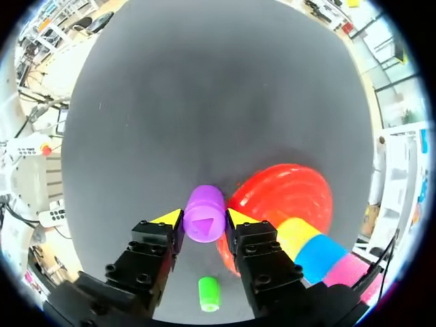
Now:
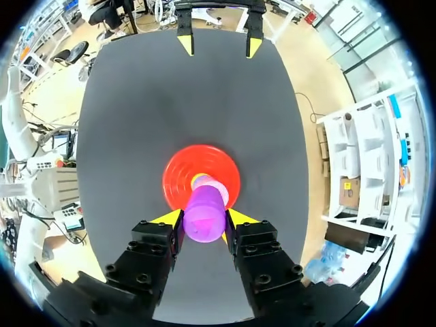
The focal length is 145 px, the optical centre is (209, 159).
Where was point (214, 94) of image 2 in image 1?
[312, 81]
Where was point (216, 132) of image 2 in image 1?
[317, 144]
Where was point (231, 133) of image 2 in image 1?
[331, 149]
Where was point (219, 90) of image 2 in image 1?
[316, 78]
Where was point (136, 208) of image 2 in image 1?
hidden
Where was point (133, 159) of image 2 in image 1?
[159, 169]
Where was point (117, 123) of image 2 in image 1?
[133, 91]
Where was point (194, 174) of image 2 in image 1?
[285, 220]
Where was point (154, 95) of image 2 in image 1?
[215, 51]
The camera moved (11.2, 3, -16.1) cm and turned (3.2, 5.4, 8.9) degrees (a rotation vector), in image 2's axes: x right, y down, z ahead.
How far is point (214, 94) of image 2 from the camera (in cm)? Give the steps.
Match in image 1: (312, 81)
Lens distortion: too large to triangulate
Depth ≈ 34.0 cm
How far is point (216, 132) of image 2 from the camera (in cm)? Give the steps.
Match in image 1: (317, 144)
Lens distortion: too large to triangulate
Depth ≈ 33.4 cm
